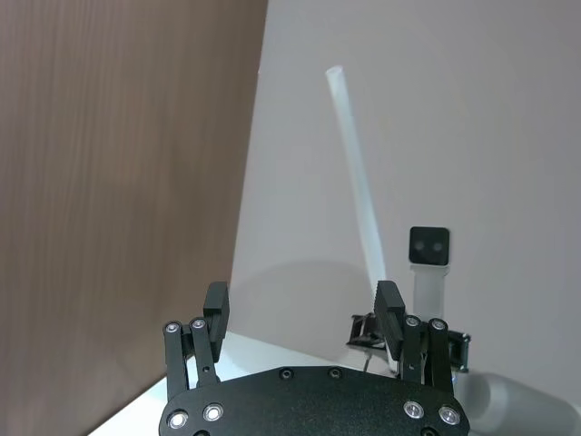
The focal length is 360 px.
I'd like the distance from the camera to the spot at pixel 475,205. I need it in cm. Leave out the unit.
70.8
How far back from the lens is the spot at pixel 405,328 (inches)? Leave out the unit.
6.2
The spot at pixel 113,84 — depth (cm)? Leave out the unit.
44.5
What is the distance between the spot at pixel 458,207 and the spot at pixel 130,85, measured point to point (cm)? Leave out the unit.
62.4
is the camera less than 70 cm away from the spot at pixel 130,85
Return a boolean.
true
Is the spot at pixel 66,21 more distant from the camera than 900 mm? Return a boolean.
false
